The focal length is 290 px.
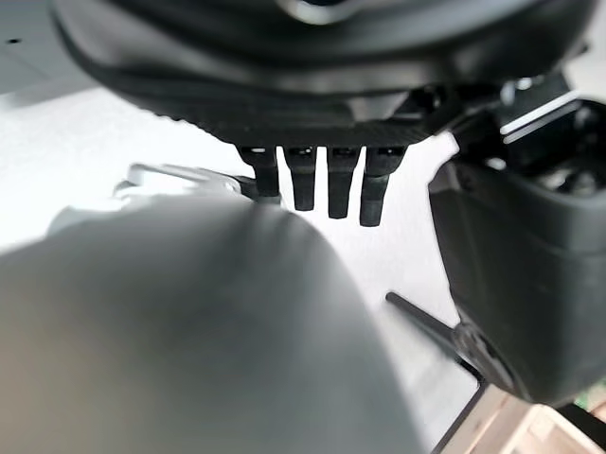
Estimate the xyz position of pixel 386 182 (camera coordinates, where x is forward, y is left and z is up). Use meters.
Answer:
(0.141, -0.034, 0.026)

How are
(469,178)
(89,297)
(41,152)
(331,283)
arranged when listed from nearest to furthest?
(469,178), (89,297), (331,283), (41,152)

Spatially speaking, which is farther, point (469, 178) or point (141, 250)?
point (141, 250)

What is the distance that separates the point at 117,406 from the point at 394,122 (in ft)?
0.300

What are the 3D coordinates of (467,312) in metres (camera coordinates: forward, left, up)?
(0.082, -0.043, -0.022)

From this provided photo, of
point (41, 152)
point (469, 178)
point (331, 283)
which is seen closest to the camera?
point (469, 178)

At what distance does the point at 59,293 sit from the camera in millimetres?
92

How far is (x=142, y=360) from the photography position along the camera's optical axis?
7.8 centimetres

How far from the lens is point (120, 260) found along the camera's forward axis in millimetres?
110

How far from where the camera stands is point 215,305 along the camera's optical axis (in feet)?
0.325

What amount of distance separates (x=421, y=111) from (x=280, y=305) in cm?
7.8

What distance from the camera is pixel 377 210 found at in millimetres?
154

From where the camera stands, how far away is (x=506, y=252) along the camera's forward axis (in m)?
0.065

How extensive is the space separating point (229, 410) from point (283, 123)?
0.234ft

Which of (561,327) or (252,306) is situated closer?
(561,327)

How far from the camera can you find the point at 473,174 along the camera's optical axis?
63 mm

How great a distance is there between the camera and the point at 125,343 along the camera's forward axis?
0.081 metres

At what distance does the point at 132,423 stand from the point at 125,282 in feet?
0.165

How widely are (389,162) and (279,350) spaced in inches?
3.29

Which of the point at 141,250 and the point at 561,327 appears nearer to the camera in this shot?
the point at 561,327

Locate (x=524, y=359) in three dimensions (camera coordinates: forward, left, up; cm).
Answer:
(7.4, -5.3, -3.2)

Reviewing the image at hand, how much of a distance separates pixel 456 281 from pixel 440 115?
0.144ft

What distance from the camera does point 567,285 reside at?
60 millimetres
